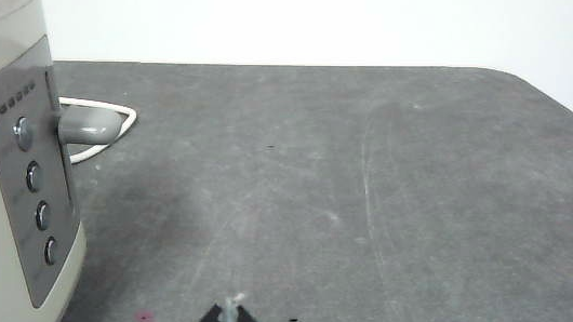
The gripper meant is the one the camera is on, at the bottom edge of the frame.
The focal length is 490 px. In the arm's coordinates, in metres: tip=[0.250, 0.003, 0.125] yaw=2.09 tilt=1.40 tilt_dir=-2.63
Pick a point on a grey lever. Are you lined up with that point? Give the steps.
Grey lever: pixel (88, 124)
Where the gripper would land if it went straight down: below the picture
Gap right in the picture ~ -0.074 m
Gap up in the picture ~ 0.137 m
Picture right, in the arm's axes = (cos(yaw), sin(yaw)) = (cos(2.09), sin(2.09)) = (-0.496, 0.868)
Picture up, in the arm's axes = (-sin(yaw), cos(yaw)) = (-0.868, -0.496)
Move = gap right * picture right + gap up * picture up = -0.074 * (-0.496, 0.868) + 0.137 * (-0.868, -0.496) = (-0.082, -0.132) m
Goal = tip + move = (0.250, 0.003) + (-0.082, -0.132) = (0.168, -0.129) m
Distance to move = sqrt((-0.082)**2 + (-0.132)**2) = 0.155 m
Lined up (within 0.02 m)? 0.155 >= 0.02, so no
